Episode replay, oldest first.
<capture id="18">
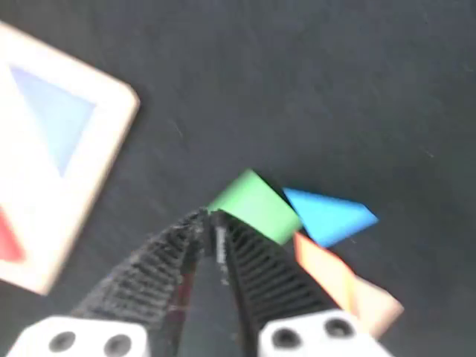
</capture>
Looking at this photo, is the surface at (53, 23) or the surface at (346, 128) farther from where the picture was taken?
the surface at (346, 128)

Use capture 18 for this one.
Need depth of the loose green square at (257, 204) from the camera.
roughly 6.9 in

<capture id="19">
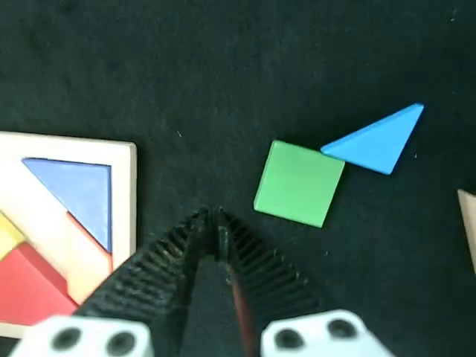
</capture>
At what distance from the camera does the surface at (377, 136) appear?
roughly 6.3 in

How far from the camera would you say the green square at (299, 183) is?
roughly 6.4 in

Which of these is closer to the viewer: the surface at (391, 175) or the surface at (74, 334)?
the surface at (74, 334)

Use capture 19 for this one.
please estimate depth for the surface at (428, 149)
roughly 6.5 in

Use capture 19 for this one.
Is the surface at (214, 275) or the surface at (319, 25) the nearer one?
the surface at (319, 25)

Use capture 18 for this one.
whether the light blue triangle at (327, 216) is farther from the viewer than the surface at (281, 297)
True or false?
true

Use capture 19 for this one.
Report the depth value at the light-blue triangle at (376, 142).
roughly 6.3 in

